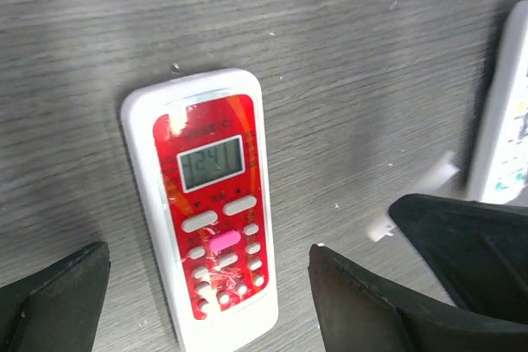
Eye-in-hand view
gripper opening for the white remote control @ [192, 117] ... 53 mm
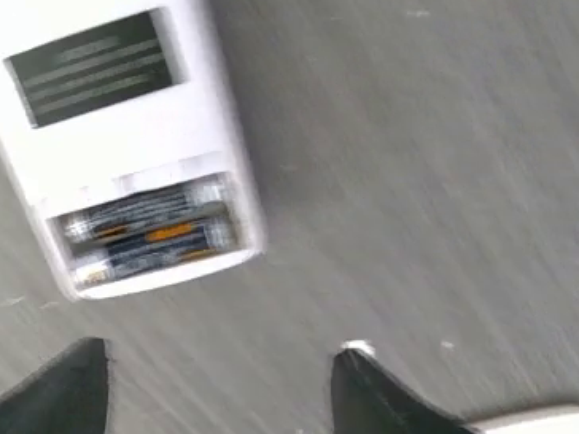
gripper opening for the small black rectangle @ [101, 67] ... 16 mm
